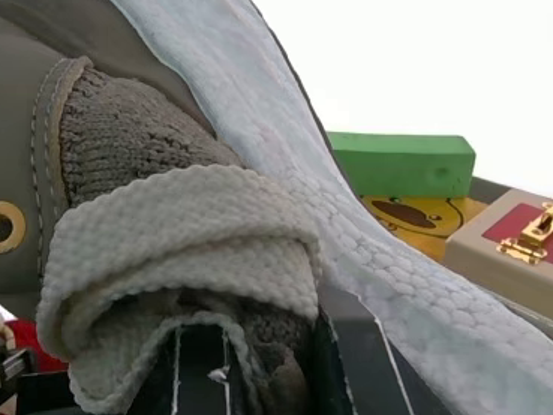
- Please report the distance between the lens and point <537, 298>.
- The image puts point <537, 298> at a depth of 41.6cm.
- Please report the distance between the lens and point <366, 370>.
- The image puts point <366, 370> at a depth of 7.0cm.
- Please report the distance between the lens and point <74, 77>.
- The image puts point <74, 77> at a depth of 9.3cm.
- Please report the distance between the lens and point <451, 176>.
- The image puts point <451, 176> at a depth of 56.7cm.
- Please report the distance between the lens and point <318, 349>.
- The image puts point <318, 349> at a depth of 7.8cm.
